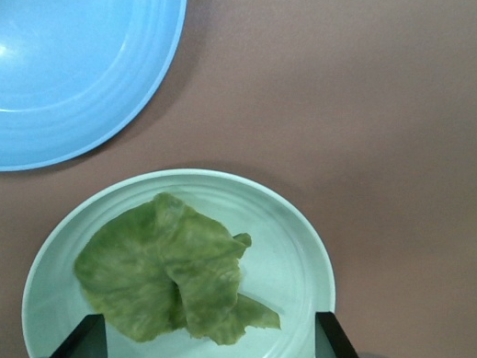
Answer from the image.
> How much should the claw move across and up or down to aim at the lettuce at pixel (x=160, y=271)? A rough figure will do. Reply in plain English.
Centering the claw on the lettuce at pixel (x=160, y=271) means moving it 3 cm to the left and 0 cm up.
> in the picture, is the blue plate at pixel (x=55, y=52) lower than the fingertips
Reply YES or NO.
NO.
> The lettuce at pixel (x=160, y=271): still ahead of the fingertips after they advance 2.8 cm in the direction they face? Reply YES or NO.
YES
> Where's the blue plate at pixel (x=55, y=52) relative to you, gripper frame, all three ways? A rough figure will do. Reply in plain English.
The hand-frame displacement from the fingertips to the blue plate at pixel (x=55, y=52) is 9 cm to the left, 13 cm up and 5 cm forward.
